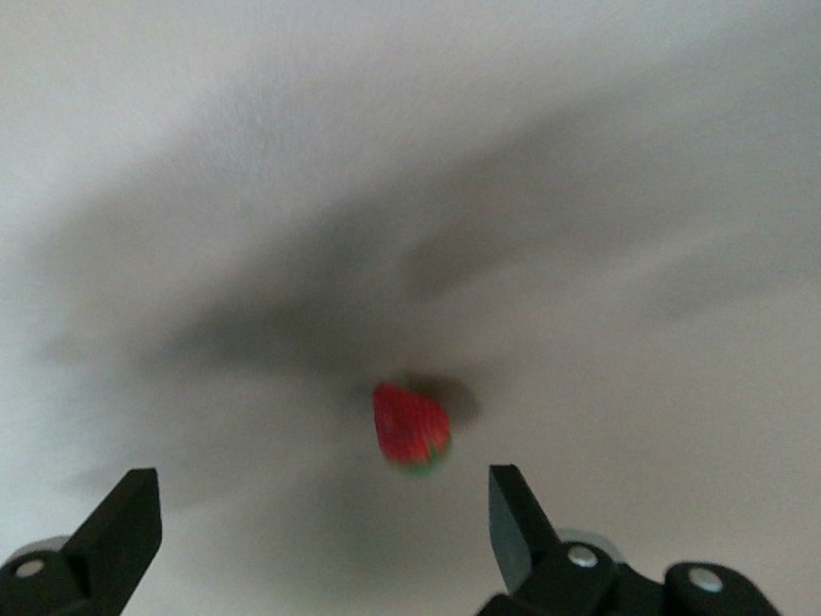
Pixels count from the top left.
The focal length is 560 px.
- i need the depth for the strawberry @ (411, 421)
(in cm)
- 22.3 centimetres
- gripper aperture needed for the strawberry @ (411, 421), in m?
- 0.033 metres
